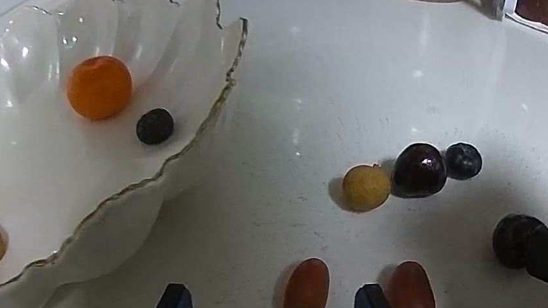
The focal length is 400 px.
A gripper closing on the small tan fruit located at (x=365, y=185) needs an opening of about 0.023 m.
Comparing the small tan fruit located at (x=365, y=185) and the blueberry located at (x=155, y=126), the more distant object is the blueberry.
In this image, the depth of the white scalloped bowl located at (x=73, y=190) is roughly 0.205 m.
